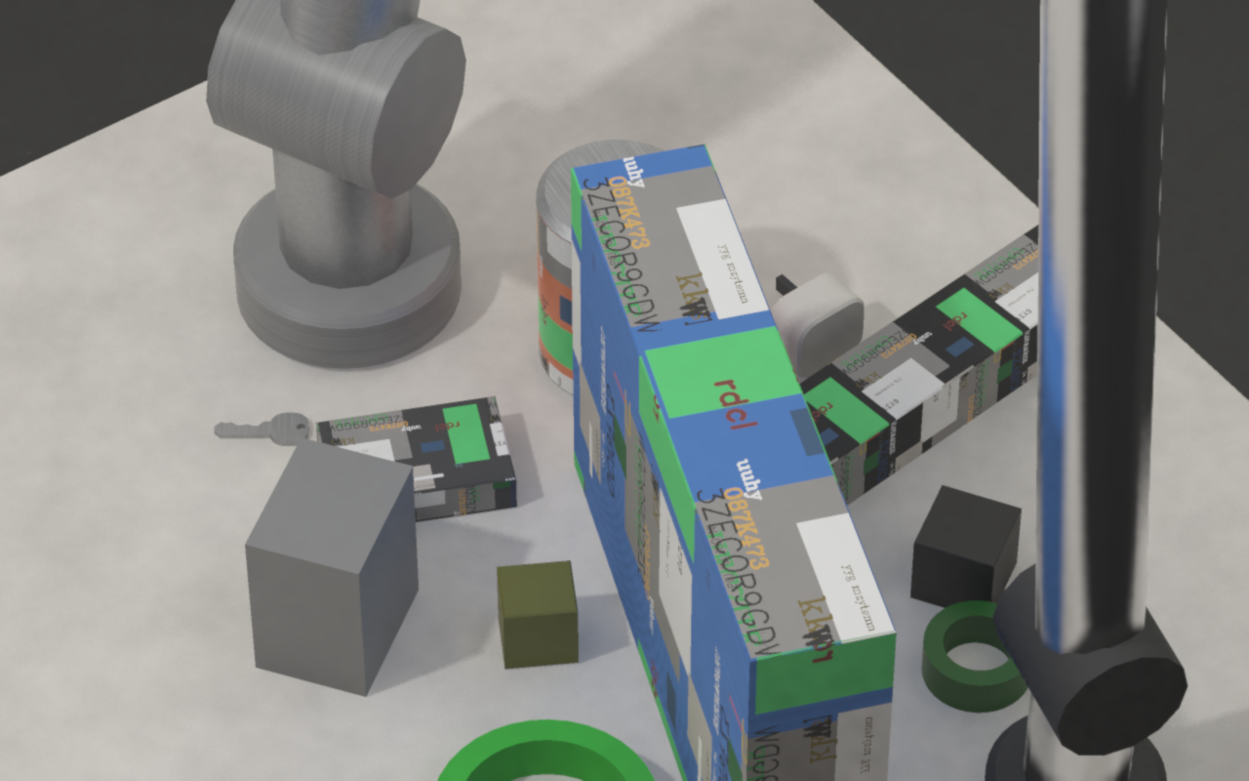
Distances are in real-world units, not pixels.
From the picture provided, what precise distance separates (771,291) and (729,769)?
38.3cm

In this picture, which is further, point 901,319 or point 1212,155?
point 1212,155

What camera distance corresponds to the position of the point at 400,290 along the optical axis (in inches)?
89.27

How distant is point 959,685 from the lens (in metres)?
2.13

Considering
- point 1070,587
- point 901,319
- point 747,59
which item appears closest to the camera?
point 1070,587

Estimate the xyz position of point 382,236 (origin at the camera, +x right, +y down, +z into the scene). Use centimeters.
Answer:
(-11.4, -7.2, 225.3)

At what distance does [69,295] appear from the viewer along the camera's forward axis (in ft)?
7.59

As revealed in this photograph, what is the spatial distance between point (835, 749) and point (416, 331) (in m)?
0.40

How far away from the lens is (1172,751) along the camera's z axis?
212.2 centimetres

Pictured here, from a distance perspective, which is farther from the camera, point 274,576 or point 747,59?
point 747,59

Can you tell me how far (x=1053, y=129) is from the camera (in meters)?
1.76

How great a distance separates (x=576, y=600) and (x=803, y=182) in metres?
0.32

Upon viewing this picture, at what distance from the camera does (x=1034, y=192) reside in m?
3.62

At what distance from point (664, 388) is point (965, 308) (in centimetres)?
28.8

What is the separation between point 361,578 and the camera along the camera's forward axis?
2088 millimetres

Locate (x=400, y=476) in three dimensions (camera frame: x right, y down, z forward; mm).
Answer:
(-99, 38, 2121)

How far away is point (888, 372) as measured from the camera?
87.64 inches
